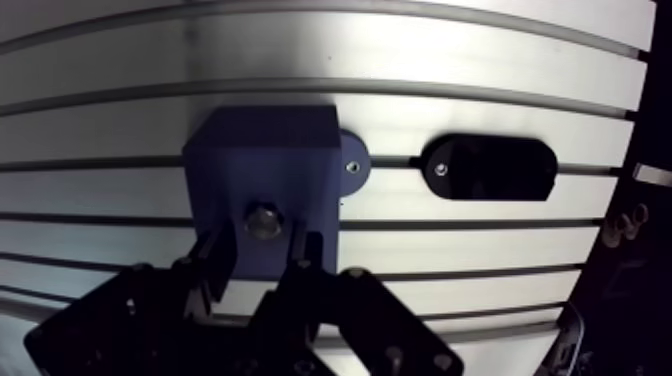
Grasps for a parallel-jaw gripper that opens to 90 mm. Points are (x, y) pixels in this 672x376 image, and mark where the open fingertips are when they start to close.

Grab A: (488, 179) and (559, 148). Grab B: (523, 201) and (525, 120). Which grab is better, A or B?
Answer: B

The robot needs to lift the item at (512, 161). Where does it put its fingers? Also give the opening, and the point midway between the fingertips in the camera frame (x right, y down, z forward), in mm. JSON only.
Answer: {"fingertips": [[480, 212], [501, 114]], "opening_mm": 73, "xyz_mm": [107, -22, 242]}

